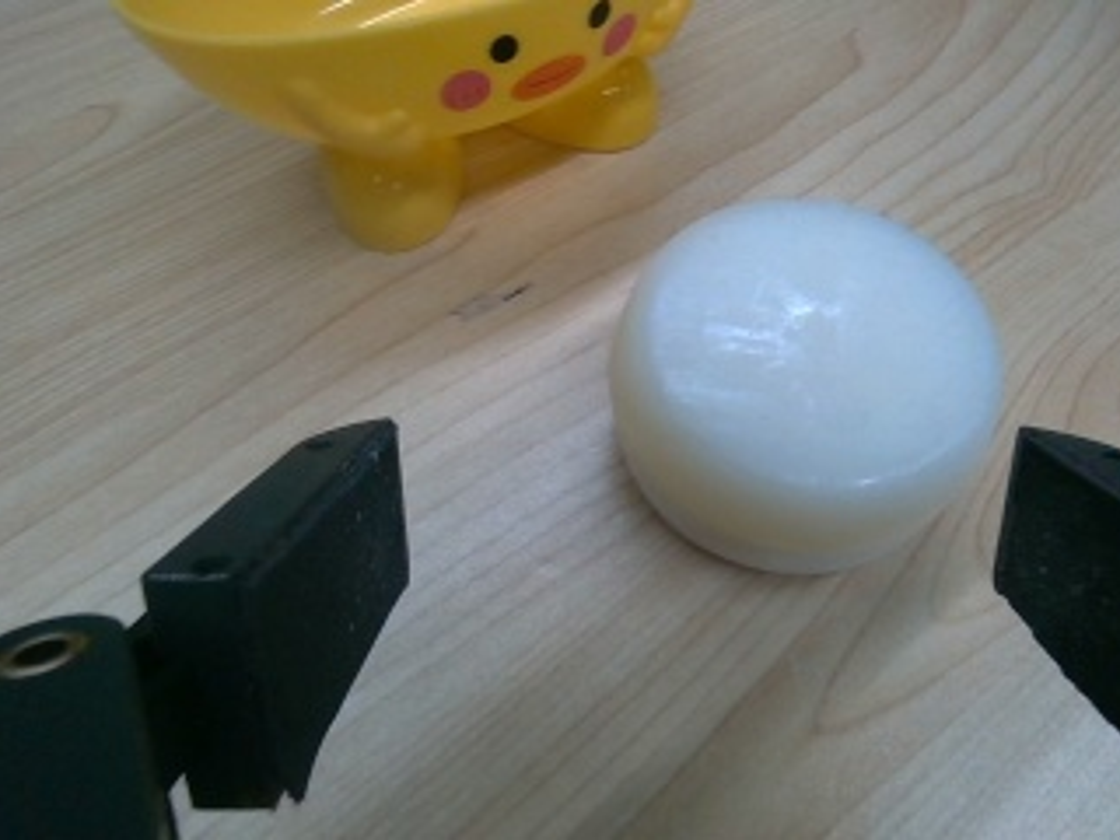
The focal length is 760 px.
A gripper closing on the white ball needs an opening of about 2.5 inches.
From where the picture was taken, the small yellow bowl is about 5.2 inches away.
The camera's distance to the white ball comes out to 4.8 inches.
